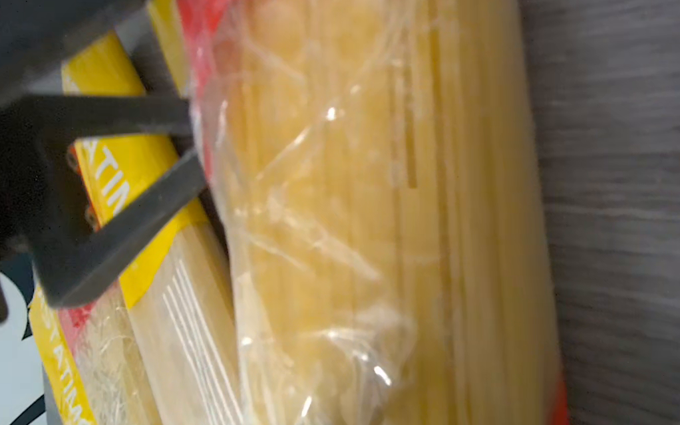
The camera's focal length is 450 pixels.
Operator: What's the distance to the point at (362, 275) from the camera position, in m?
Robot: 0.082
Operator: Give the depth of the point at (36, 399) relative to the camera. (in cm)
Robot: 59.8
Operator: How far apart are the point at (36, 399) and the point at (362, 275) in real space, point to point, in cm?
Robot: 65.2
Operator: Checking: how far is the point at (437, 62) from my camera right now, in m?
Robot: 0.078
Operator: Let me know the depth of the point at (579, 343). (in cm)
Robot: 9.6
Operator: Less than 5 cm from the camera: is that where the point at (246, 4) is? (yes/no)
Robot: no
